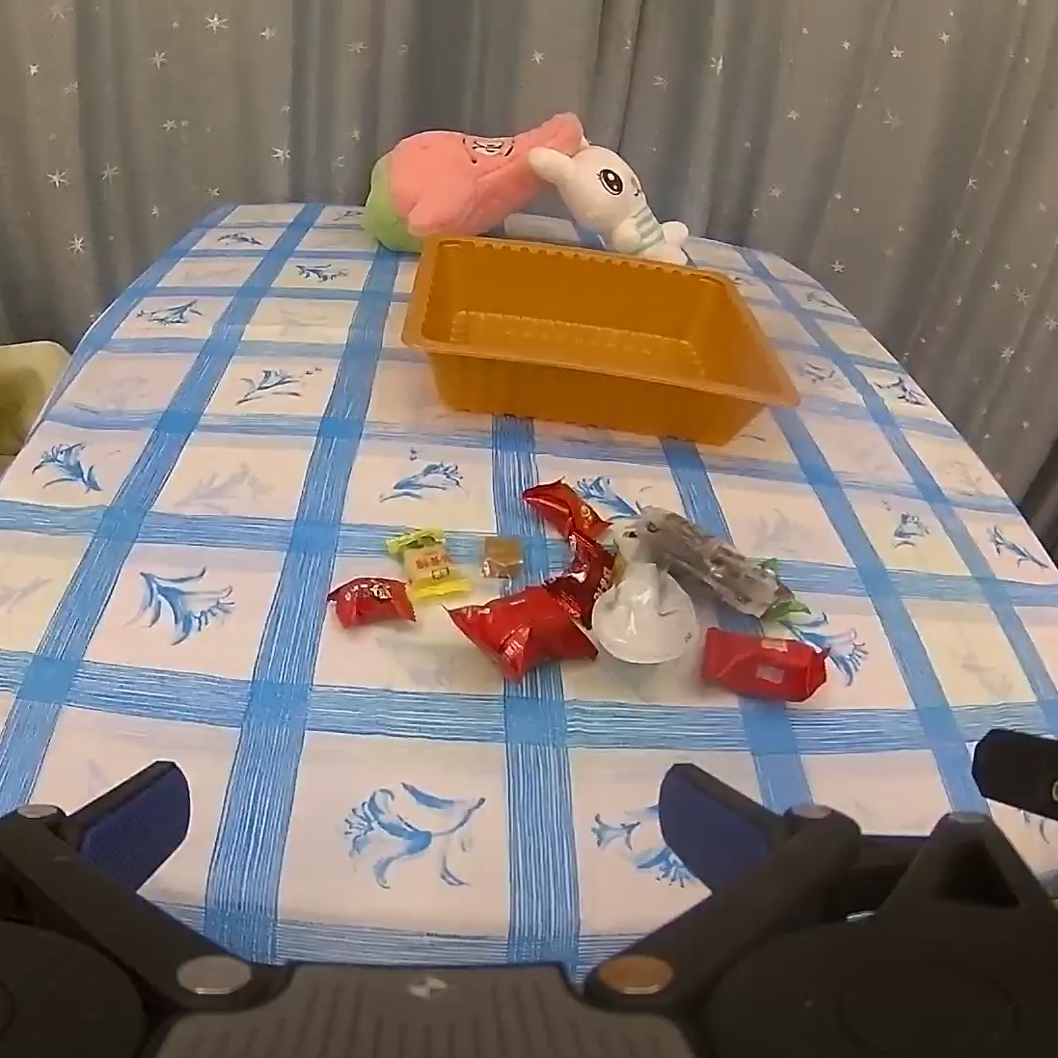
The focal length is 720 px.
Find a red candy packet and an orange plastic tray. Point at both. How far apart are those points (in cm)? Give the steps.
Red candy packet: at (528, 630), depth ≈ 31.6 cm
Orange plastic tray: at (532, 329), depth ≈ 58.5 cm
Offset across the image ≈ 24.7 cm
Depth offset = 58.5 - 31.6 = 26.9 cm
Total distance = sqrt(offset across the image^2 + depth offset^2) = sqrt(24.7^2 + 26.9^2) = 36.5 cm
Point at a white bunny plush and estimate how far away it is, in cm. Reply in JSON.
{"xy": [602, 194], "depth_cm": 61.3}
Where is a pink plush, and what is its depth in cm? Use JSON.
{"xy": [452, 181], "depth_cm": 62.7}
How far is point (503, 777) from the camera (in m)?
0.300
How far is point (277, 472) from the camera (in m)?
0.436
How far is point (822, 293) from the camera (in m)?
0.761
